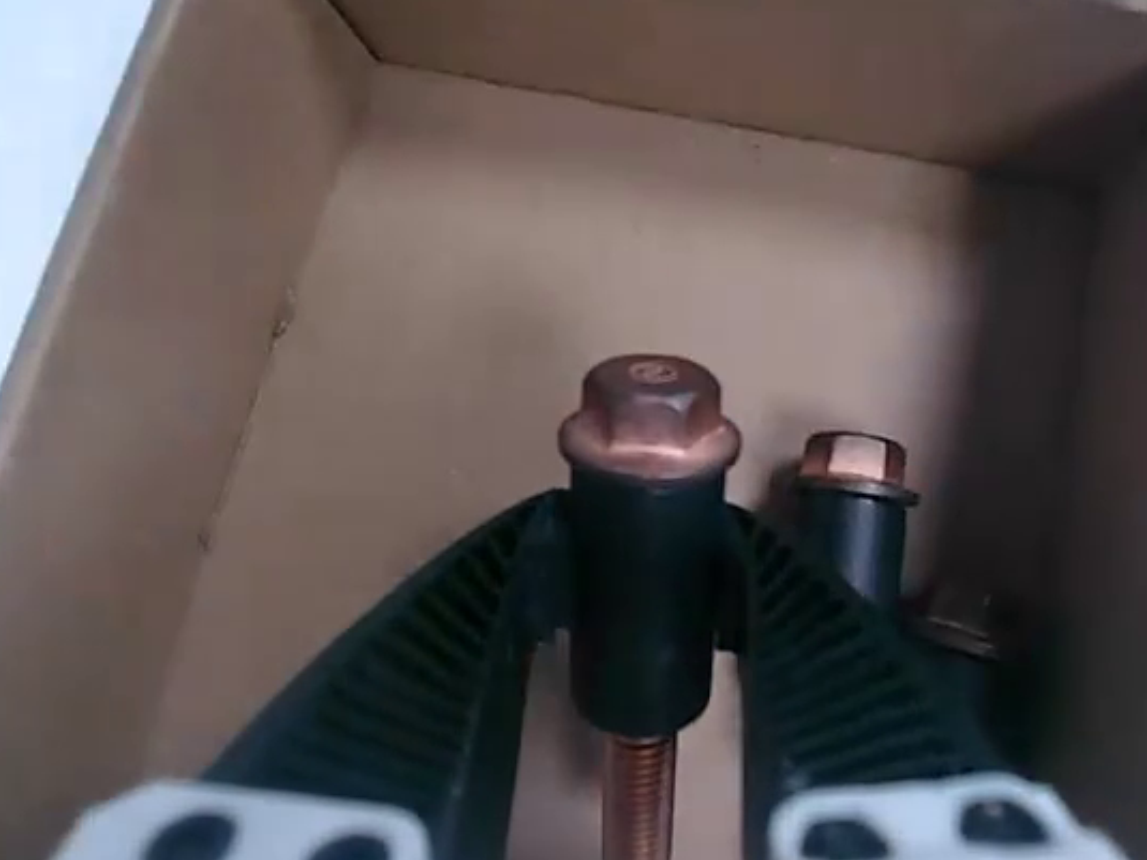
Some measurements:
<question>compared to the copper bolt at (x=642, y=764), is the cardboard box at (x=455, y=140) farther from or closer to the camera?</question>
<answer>farther</answer>
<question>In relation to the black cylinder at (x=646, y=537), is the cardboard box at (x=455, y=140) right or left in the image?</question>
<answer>left</answer>
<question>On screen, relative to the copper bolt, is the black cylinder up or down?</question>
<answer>up</answer>
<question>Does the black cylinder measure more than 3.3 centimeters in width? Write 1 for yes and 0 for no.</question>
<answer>0</answer>
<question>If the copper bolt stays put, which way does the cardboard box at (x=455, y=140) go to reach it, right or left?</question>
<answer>right</answer>
